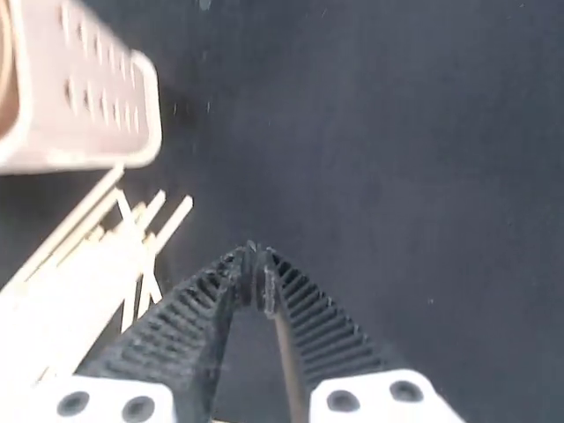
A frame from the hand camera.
How far off is the spot at pixel x=77, y=305 from whoever took this picture? Answer: ~10.8 inches
So how far away from us is the spot at pixel x=437, y=18 in this picture? Answer: ~10.8 inches
i need the depth for the spot at pixel x=133, y=397 Answer: ~2.9 inches
